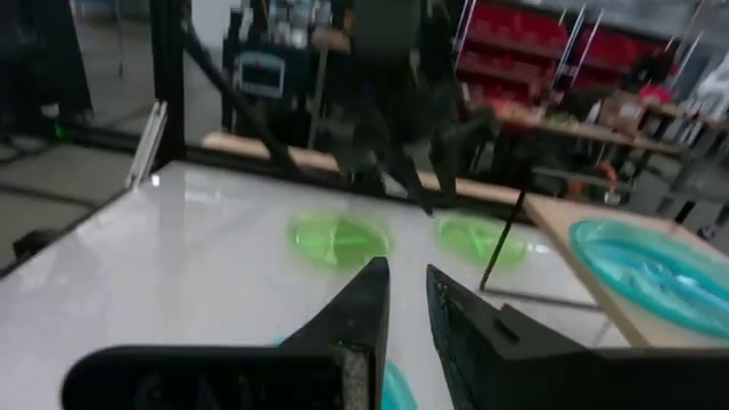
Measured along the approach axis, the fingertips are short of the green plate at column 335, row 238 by 0.377 metres.
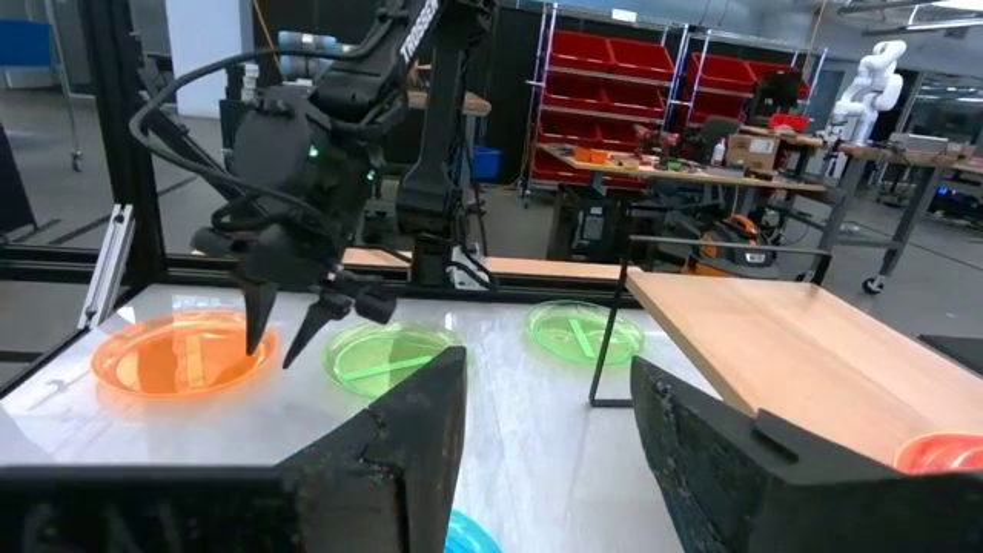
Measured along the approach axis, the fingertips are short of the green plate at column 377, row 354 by 0.366 metres.
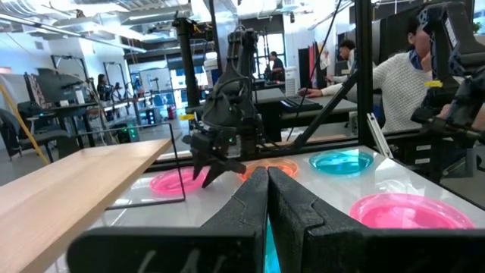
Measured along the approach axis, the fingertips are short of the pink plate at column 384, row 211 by 0.241 metres.
